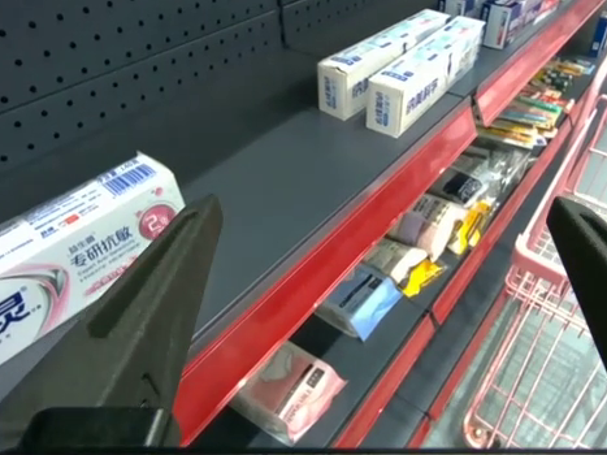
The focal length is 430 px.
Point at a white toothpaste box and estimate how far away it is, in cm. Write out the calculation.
Location: (31, 272)
Edges: (11, 219), (73, 314)
Size in pixels = √((73 − 11)² + (314 − 219)²) = 113 px
Physical size ≈ 6.9 cm
Distance = focal length × physical size / size in pixels = 430 × 6.9 / 113 = 26.3 cm
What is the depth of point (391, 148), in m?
0.408
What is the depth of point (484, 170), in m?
0.909
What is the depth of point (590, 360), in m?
1.249
